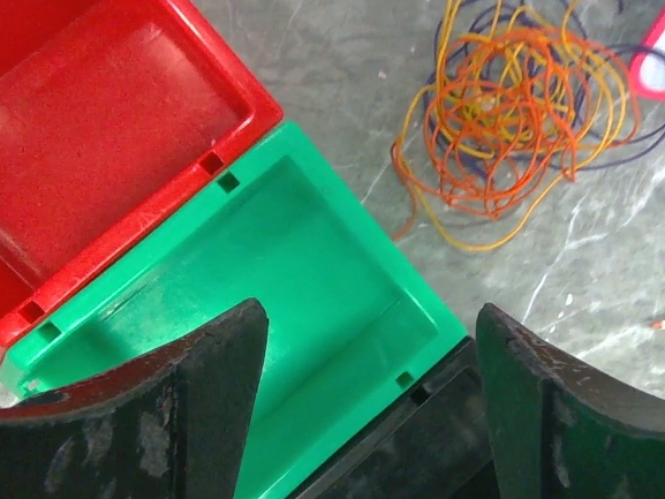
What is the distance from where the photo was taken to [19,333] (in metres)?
0.203

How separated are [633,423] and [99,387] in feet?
0.262

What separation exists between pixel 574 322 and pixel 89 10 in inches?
12.83

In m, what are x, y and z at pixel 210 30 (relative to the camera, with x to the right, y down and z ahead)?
(-0.047, -0.085, 0.199)

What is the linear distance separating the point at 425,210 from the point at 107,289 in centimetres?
17.1

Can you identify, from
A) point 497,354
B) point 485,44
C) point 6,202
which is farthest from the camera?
point 6,202

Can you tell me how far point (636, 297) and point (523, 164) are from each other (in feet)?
0.394

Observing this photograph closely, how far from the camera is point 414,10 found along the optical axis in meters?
0.277

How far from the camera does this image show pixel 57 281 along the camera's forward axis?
0.202 m

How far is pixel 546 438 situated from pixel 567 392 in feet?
0.033

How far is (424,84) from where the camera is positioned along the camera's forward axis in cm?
28.2

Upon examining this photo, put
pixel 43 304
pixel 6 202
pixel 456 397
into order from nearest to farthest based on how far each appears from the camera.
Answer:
pixel 43 304 < pixel 6 202 < pixel 456 397

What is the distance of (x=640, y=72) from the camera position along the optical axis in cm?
25.5

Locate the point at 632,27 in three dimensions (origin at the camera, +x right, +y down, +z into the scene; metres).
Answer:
(0.185, -0.138, 0.287)

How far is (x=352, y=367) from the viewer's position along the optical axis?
264mm

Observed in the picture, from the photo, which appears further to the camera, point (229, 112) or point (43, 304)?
point (229, 112)

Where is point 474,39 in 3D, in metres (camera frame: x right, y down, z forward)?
(0.074, -0.109, 0.250)

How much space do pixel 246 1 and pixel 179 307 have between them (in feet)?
0.552

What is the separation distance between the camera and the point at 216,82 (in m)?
0.269

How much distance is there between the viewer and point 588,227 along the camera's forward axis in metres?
0.299

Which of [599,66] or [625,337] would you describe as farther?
[625,337]

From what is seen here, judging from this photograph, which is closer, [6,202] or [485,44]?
[485,44]

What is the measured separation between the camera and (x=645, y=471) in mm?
49
